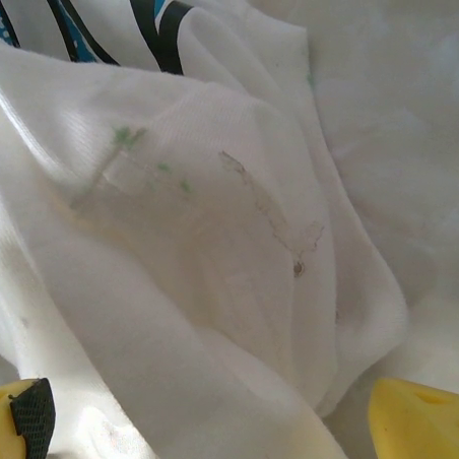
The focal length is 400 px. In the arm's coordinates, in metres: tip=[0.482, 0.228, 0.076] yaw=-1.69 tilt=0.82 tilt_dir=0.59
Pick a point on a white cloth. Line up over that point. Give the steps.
White cloth: pixel (188, 234)
Going straight down, the gripper lands at: (211, 399)
Gap right in the picture ≈ 0.005 m (as if seen from straight overhead; perspective puts the point's pixel left of the landing spot)
Gap up in the picture ≈ 0.037 m
Picture right, in the arm's axes = (cos(yaw), sin(yaw)) = (cos(-1.69), sin(-1.69)) = (-0.119, -0.993)
Picture up, in the arm's axes = (-sin(yaw), cos(yaw)) = (0.993, -0.119)
Move = gap right · picture right + gap up · picture up = 0.005 · (-0.119, -0.993) + 0.037 · (0.993, -0.119) = (0.036, -0.009) m
Goal = tip + move = (0.482, 0.228) + (0.036, -0.009) = (0.518, 0.219) m
Length of the move = √(0.036² + (-0.009)²) = 0.037 m
Lined up before moving (within 0.02 m)? 0.037 ≥ 0.02, so no
